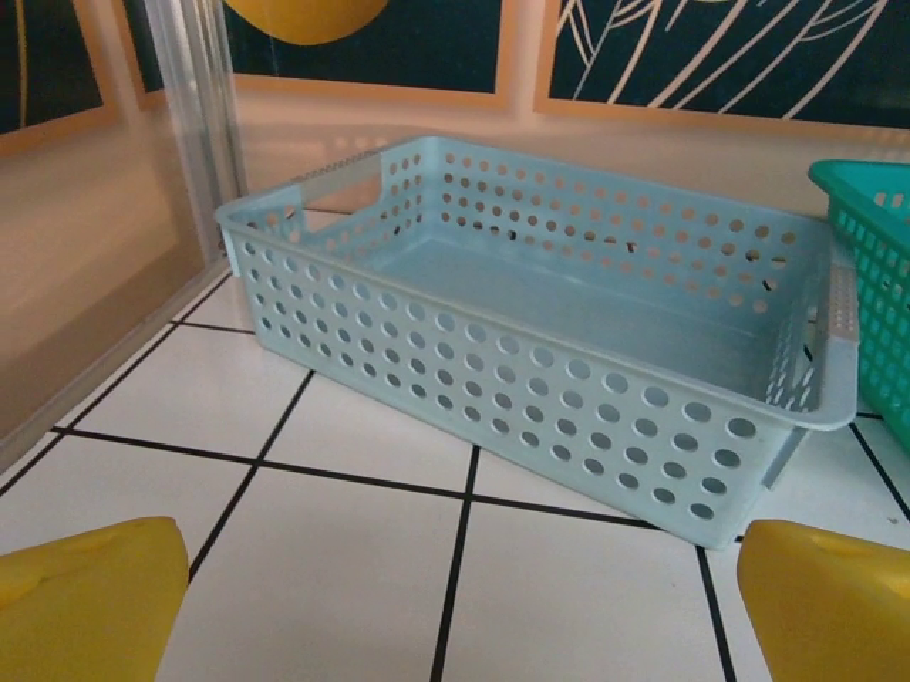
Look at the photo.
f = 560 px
Question: In this image, is the teal basket at pixel [863, 220] less than 58 cm from the tips of the fingers? Answer yes or no.
Answer: Yes

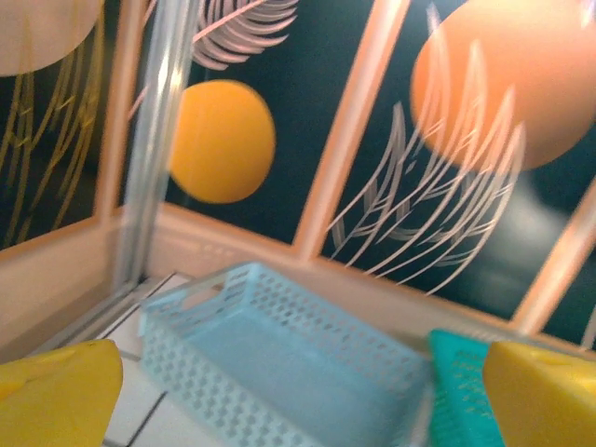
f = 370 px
Question: In this image, is the teal basket at pixel [462, 423] less than 70 cm from the tips of the fingers? Answer yes or no.
Answer: Yes

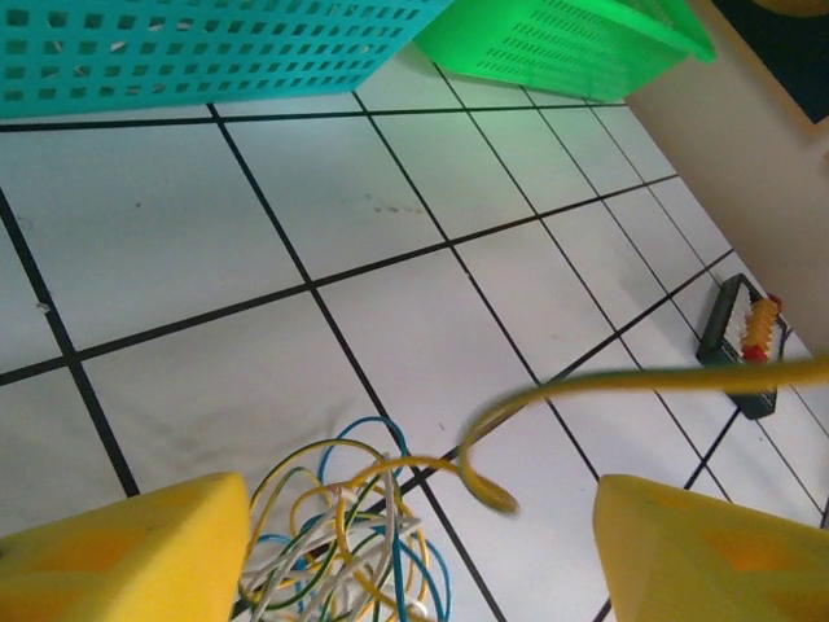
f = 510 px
Question: In this image, is the green basket at pixel [583, 48] less than 20 cm from the tips of the fingers? Answer yes or no.
Answer: No

